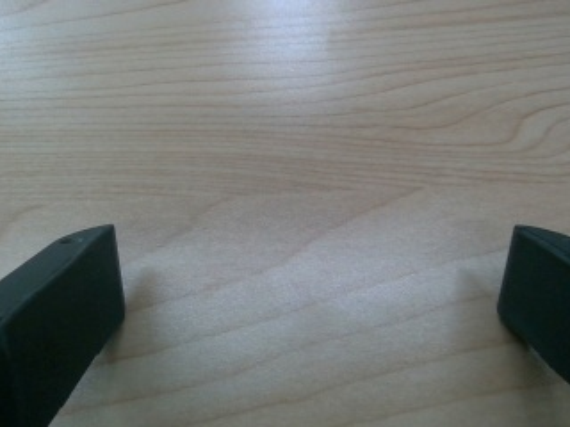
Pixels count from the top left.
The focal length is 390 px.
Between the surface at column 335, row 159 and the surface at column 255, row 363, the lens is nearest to the surface at column 255, row 363.
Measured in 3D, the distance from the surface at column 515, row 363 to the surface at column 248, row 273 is 6.8 cm.
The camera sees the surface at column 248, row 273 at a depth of 10.1 cm.
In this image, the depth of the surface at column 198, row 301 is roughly 9.7 cm.
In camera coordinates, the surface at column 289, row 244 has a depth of 10.5 cm.
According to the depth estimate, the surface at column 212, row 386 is 8.8 cm from the camera.
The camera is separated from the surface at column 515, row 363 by 9.2 cm.
